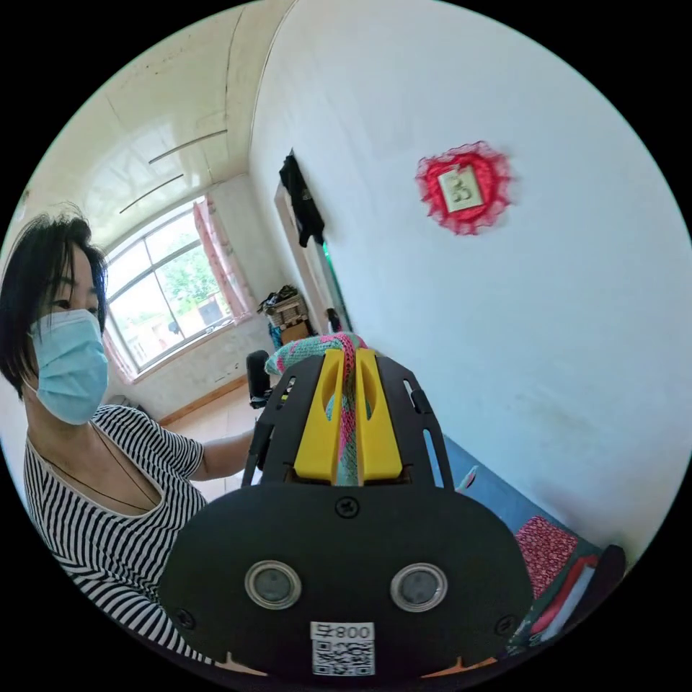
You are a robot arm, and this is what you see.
In camera coordinates, the point at (211, 311) has a depth of 3.30 meters.
Between the point at (254, 241) and the point at (455, 512), the distance is 4.02 meters.
The estimated depth of the point at (254, 241) from the camera is 3.08 meters.
In the real scene, the point at (347, 239) and the point at (231, 318) are separated by 3.16 meters, point to point.
The Euclidean distance from the point at (320, 241) to the point at (183, 406) measures 4.29 meters.
Between the point at (231, 318) and the point at (455, 512), the one lying at greater depth is the point at (231, 318).
